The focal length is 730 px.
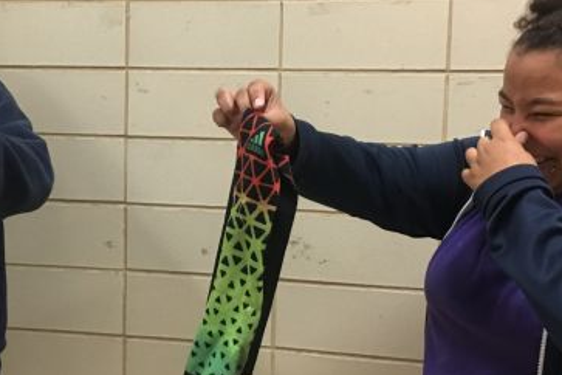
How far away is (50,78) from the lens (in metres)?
1.58

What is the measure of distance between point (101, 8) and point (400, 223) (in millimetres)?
817

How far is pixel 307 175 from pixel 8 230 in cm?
83

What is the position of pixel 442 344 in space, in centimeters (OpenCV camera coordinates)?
(23, 22, 106)

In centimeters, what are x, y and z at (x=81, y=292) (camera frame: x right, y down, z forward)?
(-46, 24, 162)

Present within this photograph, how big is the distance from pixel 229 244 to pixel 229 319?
0.40 feet

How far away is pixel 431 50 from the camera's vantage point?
1.49 metres

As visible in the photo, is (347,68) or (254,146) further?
(347,68)

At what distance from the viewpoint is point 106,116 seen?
1.58 m

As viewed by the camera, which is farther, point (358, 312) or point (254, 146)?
point (358, 312)

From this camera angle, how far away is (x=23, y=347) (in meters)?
1.65

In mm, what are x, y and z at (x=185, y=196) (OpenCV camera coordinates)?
(-210, 19, 1573)

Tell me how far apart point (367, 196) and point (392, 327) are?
1.60ft

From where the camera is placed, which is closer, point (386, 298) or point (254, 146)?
point (254, 146)

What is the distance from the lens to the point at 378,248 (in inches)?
60.7

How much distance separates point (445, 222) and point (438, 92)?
0.38 meters

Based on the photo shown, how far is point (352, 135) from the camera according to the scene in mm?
1521

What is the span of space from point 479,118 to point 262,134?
0.58 meters

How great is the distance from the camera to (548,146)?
3.11ft

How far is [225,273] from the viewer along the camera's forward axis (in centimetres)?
117

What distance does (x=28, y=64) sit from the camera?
5.19ft
